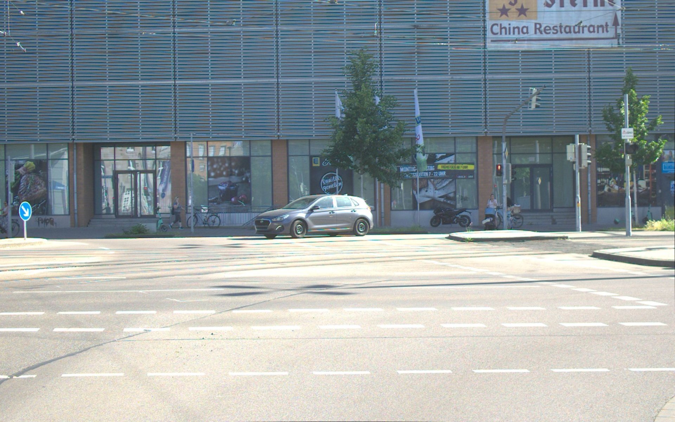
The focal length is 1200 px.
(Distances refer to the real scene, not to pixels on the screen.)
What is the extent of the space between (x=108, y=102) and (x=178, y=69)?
4091 millimetres

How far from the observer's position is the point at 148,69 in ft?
206

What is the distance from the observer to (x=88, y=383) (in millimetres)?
9728

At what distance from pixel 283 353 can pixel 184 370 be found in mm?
1366

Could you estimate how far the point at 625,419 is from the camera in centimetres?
840

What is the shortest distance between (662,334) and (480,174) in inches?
1969

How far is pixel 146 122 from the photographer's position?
2473 inches

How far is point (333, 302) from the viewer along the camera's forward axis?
15.9 metres

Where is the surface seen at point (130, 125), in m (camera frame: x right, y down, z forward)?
(-10.67, -4.21, 62.81)

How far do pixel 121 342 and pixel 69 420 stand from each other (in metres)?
4.22

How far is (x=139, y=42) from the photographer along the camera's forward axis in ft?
206

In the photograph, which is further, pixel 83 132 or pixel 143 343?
pixel 83 132

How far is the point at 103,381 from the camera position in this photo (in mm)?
9703

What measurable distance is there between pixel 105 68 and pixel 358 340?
5270 cm

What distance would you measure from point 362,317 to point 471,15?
49.6 metres

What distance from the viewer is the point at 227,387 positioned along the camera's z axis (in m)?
9.45

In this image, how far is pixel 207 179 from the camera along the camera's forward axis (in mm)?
63416

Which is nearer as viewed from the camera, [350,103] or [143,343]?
[143,343]

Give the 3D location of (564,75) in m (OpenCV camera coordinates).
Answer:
(11.79, -6.72, 62.00)

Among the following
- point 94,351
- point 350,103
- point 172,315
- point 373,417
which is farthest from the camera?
point 350,103

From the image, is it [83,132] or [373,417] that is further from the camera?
[83,132]

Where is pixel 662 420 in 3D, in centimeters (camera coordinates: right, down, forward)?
(226, 147, 834)

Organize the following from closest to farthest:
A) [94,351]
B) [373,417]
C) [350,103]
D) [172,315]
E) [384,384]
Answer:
1. [373,417]
2. [384,384]
3. [94,351]
4. [172,315]
5. [350,103]
